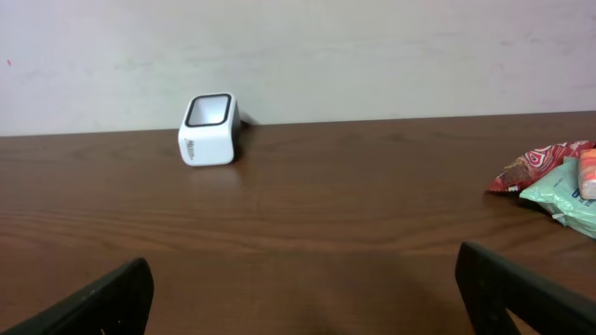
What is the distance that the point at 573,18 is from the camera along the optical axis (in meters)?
0.452

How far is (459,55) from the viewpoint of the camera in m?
0.499

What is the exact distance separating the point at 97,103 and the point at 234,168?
383 millimetres

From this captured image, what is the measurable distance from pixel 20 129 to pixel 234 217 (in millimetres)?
664

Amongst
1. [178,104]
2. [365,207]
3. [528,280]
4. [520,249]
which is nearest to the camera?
[528,280]

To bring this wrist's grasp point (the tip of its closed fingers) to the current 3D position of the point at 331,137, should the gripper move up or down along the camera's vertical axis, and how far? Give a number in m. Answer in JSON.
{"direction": "up", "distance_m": 0.087}

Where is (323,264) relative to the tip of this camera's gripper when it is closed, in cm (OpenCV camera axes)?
(2.9, 6.4, 20.8)

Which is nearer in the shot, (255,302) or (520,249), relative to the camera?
(255,302)

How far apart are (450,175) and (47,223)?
55.0 centimetres

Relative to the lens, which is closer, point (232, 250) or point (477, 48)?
point (232, 250)

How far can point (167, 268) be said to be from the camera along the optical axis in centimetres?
31.7

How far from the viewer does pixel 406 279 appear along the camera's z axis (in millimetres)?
279

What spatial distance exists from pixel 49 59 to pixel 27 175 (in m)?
0.242

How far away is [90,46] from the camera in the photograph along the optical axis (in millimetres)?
574

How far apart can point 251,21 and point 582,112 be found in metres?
0.600

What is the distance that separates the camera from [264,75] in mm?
559

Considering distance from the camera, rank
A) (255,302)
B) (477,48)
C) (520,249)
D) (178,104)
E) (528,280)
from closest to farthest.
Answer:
(528,280) → (255,302) → (520,249) → (477,48) → (178,104)

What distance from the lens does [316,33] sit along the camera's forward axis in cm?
51.0

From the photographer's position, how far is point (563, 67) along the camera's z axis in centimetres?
48.8

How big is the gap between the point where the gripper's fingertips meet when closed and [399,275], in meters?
0.224

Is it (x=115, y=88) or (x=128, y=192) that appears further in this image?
(x=115, y=88)

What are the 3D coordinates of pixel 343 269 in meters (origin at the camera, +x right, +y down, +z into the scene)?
(0.047, 0.101, 0.296)

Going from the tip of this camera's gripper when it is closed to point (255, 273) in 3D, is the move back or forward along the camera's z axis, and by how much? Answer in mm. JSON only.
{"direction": "forward", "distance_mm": 207}

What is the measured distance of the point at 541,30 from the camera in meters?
0.465

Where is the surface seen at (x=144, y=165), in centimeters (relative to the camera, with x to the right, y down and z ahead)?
(-26.1, -0.2, 52.1)

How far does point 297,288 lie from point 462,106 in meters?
0.455

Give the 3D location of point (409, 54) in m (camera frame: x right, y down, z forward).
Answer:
(0.192, -0.189, 0.507)
